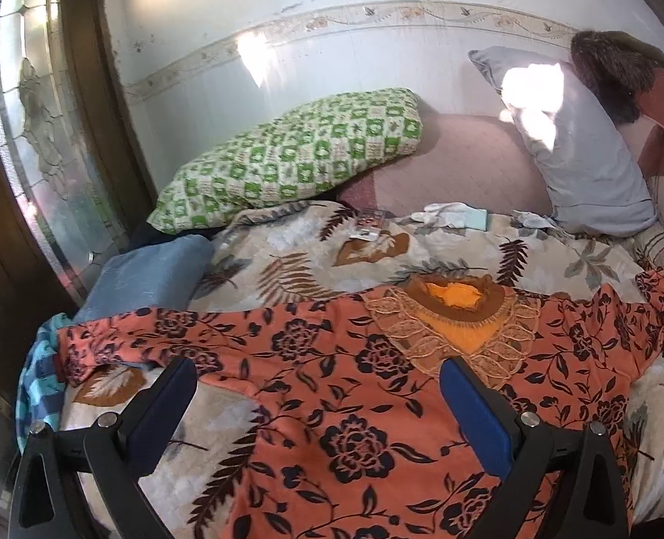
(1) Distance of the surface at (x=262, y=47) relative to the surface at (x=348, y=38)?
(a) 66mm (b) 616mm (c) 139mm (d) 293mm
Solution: (d)
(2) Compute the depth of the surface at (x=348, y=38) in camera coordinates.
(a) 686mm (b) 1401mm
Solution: (a)
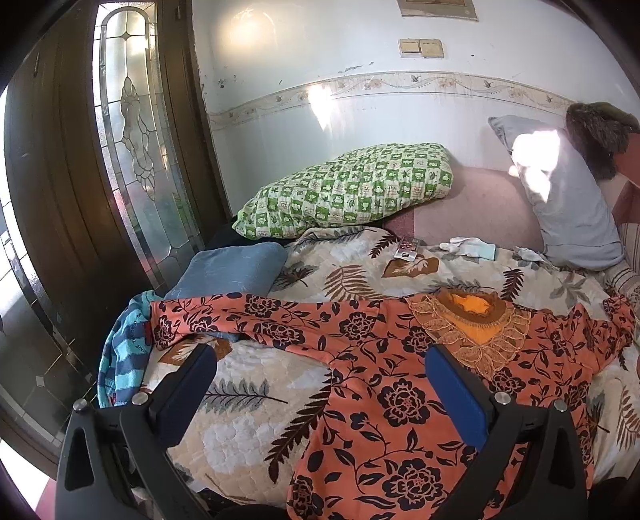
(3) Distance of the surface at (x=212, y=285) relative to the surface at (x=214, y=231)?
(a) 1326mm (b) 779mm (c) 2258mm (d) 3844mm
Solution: (b)
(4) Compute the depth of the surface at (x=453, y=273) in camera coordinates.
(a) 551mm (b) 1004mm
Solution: (a)
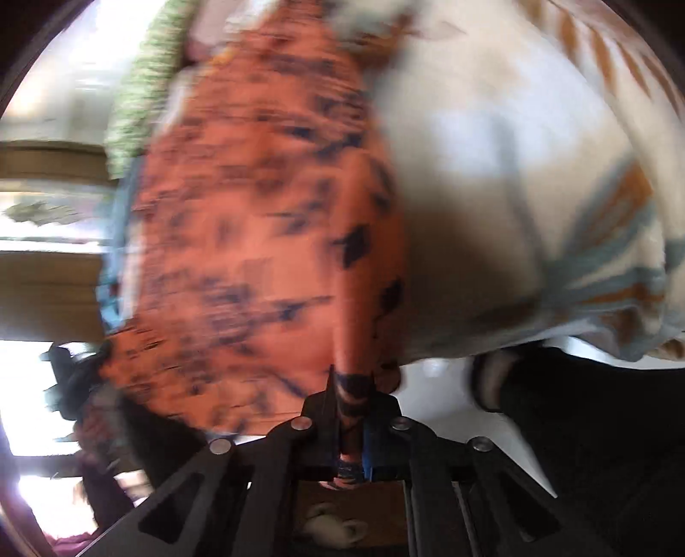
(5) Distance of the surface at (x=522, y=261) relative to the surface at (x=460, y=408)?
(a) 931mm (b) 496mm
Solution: (b)
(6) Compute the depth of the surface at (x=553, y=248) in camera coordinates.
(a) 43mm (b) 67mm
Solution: (b)
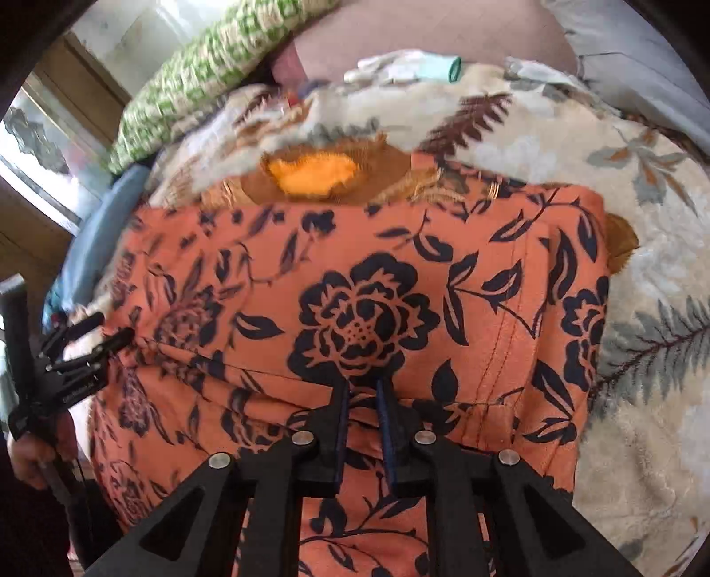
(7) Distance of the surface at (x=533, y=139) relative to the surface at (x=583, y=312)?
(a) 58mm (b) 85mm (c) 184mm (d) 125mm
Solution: (c)
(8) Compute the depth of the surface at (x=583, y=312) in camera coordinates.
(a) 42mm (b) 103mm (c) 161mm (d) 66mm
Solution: (b)
